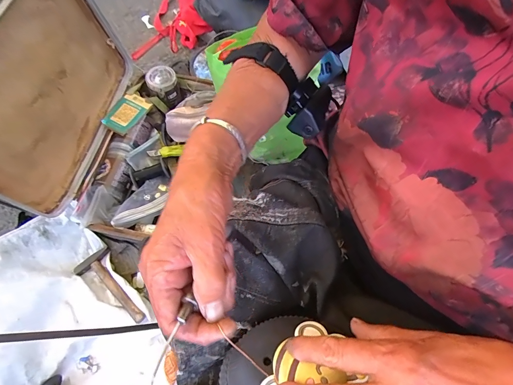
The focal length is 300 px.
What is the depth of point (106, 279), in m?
0.719
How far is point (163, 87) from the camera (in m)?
0.814
